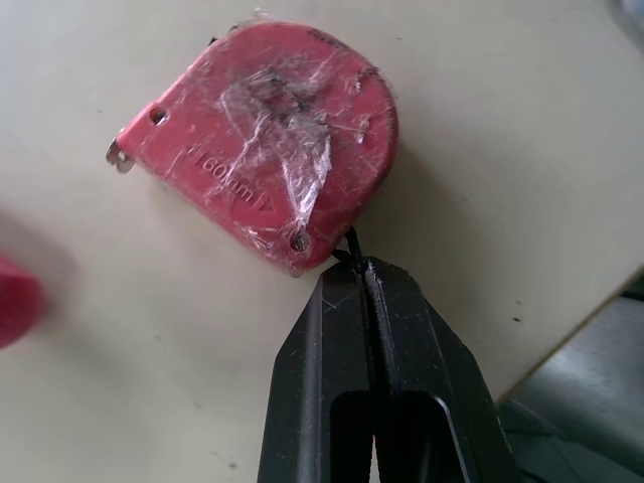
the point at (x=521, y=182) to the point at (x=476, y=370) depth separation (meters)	0.051
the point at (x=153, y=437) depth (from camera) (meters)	0.096
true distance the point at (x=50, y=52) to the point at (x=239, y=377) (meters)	0.107
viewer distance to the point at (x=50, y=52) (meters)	0.113
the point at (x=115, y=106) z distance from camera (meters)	0.110
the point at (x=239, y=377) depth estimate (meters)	0.099
